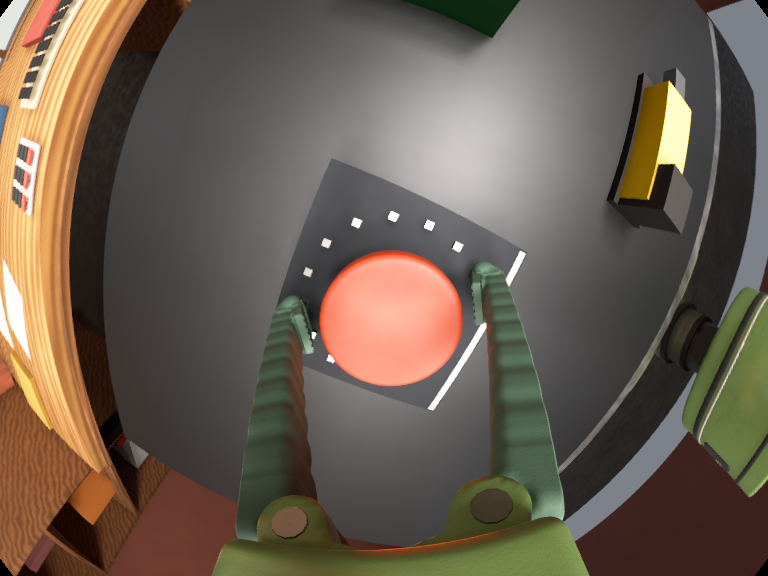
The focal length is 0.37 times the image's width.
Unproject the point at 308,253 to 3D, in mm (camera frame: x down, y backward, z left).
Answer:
(-28, -222, 61)

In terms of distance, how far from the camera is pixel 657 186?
0.190m

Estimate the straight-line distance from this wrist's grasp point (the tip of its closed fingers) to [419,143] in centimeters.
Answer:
15.9

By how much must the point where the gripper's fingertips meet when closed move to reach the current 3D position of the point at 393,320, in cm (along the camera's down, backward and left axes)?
(1.0, 4.6, -0.2)

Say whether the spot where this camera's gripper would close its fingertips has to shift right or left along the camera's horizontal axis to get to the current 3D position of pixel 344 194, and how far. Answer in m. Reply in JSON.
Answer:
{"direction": "left", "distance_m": 0.034}

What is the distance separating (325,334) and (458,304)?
93mm

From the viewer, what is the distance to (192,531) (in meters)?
1.168

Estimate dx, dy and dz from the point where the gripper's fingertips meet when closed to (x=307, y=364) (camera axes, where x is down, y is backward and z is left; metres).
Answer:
(0.061, -0.019, 0.076)

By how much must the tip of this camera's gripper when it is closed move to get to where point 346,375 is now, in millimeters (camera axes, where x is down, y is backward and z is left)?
(71, -22, 39)

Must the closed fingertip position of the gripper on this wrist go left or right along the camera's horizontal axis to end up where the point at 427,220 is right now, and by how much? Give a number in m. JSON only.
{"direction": "right", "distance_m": 0.029}

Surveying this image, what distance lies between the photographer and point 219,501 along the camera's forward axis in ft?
5.031

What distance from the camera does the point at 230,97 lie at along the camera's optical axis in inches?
9.21

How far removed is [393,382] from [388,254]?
0.094 m

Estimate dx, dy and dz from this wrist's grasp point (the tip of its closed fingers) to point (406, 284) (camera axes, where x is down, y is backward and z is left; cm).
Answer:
(-1.3, 5.4, -1.0)

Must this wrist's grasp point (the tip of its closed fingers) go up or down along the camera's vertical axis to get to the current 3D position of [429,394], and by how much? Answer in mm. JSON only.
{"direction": "down", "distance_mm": 94}

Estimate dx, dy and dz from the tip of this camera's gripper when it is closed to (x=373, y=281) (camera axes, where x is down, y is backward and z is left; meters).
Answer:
(-0.015, 0.054, 0.011)

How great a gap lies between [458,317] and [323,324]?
0.301 feet

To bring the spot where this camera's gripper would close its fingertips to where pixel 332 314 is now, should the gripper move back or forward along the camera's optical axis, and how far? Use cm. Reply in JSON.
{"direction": "back", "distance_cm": 4.8}

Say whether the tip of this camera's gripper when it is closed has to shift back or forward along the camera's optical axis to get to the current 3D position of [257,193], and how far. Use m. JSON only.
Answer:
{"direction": "forward", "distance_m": 0.035}

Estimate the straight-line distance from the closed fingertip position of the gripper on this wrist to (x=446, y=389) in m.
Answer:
0.108
